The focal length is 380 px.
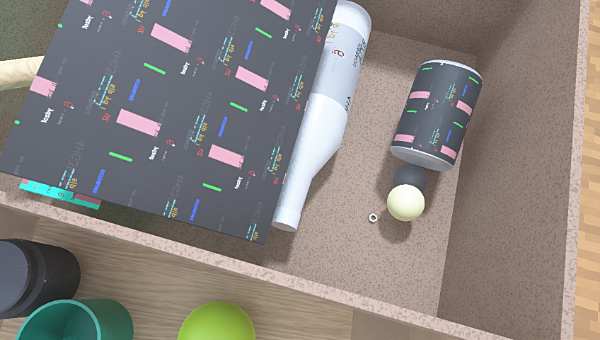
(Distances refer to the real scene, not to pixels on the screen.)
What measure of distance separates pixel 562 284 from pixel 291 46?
280 mm

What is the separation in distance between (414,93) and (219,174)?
246 mm

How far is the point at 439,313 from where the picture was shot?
450 mm

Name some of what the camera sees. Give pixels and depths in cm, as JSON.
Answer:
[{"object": "can", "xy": [436, 115], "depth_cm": 41.0}, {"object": "ball", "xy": [405, 202], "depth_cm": 43.1}, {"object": "bottle", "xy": [325, 109], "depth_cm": 43.5}]

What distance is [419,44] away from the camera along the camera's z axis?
0.570 metres

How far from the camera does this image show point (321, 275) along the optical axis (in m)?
0.465

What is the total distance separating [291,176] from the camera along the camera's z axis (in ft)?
1.397

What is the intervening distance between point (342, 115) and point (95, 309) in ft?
1.082

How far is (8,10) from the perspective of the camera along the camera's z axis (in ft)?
1.492

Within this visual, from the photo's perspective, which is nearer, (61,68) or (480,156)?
(61,68)

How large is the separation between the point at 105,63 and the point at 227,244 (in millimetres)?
265

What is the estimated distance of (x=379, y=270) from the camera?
46.9 cm

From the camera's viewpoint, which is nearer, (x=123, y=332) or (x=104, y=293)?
(x=123, y=332)

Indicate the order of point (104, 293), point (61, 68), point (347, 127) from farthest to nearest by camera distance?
point (347, 127)
point (104, 293)
point (61, 68)

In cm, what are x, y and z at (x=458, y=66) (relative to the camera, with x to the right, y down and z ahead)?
(17.0, -11.1, 41.1)

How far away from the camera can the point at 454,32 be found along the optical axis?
53.6cm

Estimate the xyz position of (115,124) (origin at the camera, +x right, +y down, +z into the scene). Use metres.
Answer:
(-0.132, -0.033, 0.275)

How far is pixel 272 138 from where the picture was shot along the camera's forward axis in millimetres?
337
